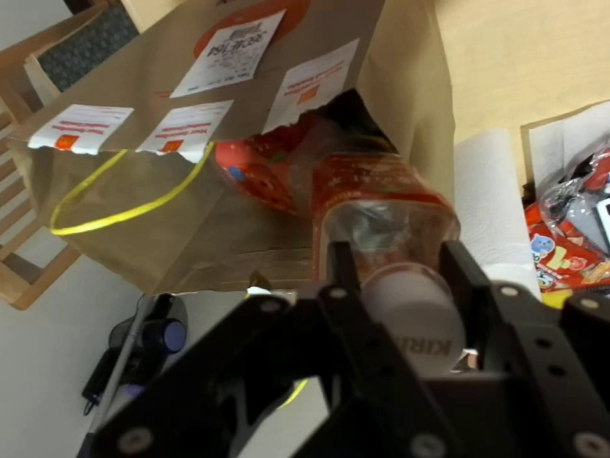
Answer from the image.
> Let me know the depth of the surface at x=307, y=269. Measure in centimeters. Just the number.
42
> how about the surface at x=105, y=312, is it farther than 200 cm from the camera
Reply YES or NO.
NO
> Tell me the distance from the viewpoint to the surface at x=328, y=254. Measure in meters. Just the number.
0.16
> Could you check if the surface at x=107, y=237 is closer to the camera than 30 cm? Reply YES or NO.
NO
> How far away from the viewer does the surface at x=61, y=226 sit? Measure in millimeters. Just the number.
441
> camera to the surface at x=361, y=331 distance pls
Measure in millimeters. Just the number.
103
